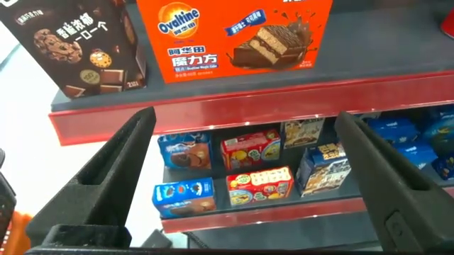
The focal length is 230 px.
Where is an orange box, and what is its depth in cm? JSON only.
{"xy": [235, 37], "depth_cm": 22.6}
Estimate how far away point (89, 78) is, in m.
0.239
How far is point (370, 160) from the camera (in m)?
0.096
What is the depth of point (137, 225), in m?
1.049
